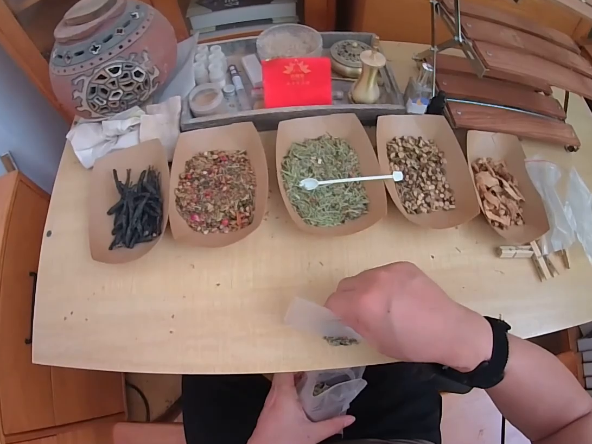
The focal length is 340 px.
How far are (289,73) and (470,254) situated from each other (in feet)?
1.114

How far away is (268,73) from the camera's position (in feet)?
1.399

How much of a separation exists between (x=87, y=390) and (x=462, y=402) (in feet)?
3.085

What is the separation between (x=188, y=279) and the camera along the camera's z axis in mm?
383

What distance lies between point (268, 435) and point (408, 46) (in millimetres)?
656

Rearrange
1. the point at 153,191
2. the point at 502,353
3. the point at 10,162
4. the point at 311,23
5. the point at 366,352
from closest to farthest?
the point at 502,353 → the point at 366,352 → the point at 153,191 → the point at 311,23 → the point at 10,162

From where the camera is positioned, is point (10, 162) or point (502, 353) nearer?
point (502, 353)

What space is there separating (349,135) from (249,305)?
256 millimetres

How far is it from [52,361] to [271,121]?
44.3cm

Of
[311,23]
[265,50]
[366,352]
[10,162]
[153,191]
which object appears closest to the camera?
[366,352]

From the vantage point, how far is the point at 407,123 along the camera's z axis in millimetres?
447

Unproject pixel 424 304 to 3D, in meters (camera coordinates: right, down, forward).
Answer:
(0.108, 0.066, 0.259)

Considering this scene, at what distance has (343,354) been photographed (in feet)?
1.141

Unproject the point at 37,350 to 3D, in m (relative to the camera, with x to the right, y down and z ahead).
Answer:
(-0.364, 0.168, 0.339)

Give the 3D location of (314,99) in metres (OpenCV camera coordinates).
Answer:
(0.027, -0.174, 0.452)

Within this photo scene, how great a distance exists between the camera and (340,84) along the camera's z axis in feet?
1.615

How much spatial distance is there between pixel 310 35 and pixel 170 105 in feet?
0.798

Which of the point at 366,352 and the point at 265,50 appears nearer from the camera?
the point at 366,352

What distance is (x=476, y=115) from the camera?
0.437 m

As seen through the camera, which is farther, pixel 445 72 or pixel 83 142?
pixel 445 72

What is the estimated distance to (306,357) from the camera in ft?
1.134

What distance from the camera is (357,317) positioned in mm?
270

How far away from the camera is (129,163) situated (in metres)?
0.435
